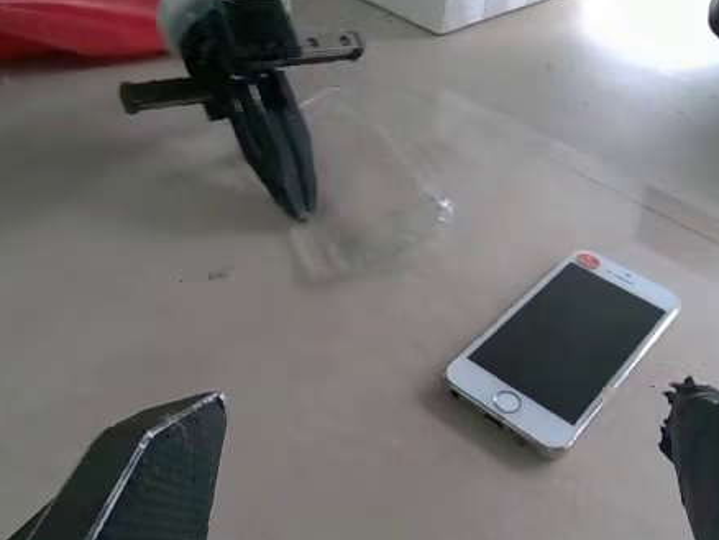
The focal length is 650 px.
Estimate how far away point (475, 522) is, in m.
0.223
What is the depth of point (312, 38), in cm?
33.7
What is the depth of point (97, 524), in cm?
6.3
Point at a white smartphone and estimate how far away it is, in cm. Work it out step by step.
Pixel: (540, 370)
Edges: (516, 305), (616, 386)
Size in the image = √((616 − 516)² + (386 − 305)²) = 129 px
Physical size ≈ 5.7 cm
Depth = focal length × physical size ÷ size in the image = 650 × 5.7 ÷ 129 = 28.7 cm
